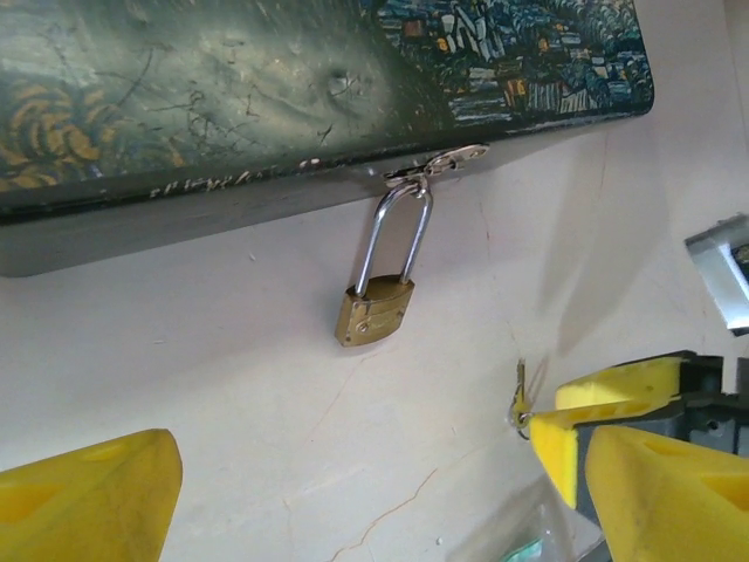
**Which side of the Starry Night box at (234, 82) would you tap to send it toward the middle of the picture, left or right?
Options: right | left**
left

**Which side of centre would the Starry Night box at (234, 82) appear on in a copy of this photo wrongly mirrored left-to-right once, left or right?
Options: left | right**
right

